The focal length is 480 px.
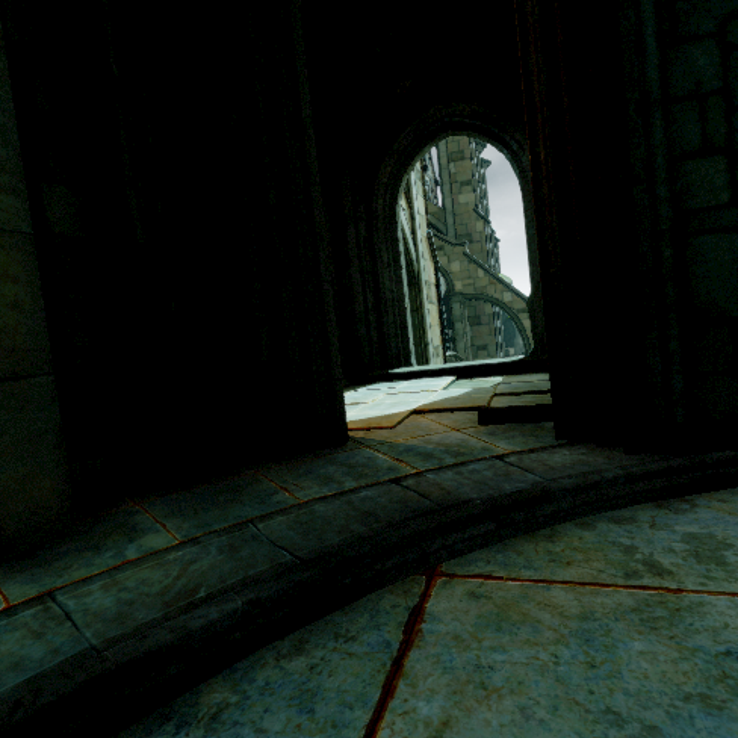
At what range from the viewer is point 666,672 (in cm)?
134

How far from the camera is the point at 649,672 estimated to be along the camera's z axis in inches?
53.0

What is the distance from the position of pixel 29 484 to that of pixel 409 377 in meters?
6.67

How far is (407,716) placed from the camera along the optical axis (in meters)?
1.28

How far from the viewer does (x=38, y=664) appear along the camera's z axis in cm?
156

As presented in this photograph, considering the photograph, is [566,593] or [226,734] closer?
[226,734]

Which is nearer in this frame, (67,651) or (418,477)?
(67,651)

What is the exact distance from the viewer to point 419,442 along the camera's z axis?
4.00 m

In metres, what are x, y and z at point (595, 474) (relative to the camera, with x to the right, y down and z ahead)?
(1.19, 0.55, 2.57)

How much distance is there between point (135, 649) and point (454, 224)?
107 feet

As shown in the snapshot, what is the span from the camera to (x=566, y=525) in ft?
7.55

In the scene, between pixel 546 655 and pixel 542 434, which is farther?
pixel 542 434

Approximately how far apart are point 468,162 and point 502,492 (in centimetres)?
3229

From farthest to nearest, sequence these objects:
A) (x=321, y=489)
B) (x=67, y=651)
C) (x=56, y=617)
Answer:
1. (x=321, y=489)
2. (x=56, y=617)
3. (x=67, y=651)

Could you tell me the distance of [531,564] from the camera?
6.49 ft

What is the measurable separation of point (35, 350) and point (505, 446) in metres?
3.08

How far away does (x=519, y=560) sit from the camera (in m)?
2.02

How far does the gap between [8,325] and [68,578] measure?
4.50ft

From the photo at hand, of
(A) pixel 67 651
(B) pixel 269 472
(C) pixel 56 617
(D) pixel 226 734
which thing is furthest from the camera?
(B) pixel 269 472

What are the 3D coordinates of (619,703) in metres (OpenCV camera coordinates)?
(0.63, 0.85, 1.25)

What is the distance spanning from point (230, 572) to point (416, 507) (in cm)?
99

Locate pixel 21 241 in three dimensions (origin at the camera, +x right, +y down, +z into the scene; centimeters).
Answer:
(-194, -72, 266)

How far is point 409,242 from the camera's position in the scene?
1259 centimetres
